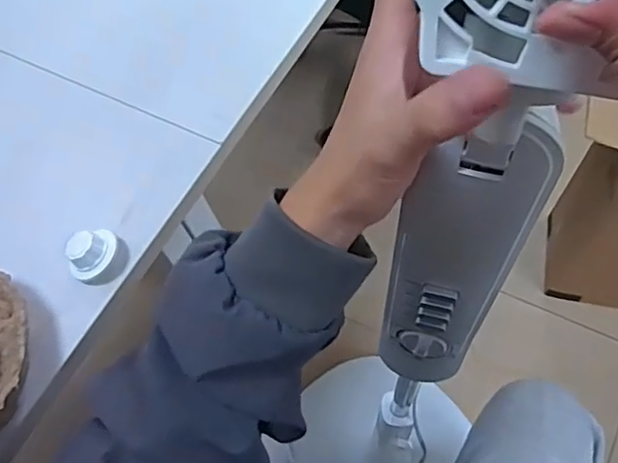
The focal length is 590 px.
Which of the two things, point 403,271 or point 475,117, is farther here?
point 403,271

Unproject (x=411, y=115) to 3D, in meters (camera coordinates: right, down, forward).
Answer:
(0.039, -0.043, 0.224)

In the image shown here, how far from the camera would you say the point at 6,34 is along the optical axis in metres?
1.471

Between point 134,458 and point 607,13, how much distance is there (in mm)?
315

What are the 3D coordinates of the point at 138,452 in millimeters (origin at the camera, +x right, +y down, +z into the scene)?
(-98, 129, 336)

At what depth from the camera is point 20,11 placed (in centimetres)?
144.8

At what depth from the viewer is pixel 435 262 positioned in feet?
1.258

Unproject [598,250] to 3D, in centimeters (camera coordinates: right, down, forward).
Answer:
(61.0, 4.2, 124.6)

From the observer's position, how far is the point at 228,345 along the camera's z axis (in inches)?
12.04

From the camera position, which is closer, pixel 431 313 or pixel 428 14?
pixel 428 14

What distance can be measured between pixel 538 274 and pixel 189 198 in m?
0.987

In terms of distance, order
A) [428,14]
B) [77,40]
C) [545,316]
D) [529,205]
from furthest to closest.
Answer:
[77,40] > [545,316] > [529,205] > [428,14]

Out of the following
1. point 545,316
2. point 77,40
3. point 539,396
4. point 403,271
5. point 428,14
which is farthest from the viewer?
point 77,40

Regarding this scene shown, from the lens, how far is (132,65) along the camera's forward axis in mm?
1589

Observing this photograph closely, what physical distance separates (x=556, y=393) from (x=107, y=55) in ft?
4.398

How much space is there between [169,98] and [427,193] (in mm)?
1381

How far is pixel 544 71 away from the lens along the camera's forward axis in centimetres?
21.4

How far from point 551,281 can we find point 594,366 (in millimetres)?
206

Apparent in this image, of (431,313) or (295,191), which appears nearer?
(295,191)

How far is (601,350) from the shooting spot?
3.830 feet

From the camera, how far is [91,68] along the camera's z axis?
1.569 m

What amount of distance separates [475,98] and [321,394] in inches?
39.58

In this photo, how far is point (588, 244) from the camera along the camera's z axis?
4.123ft
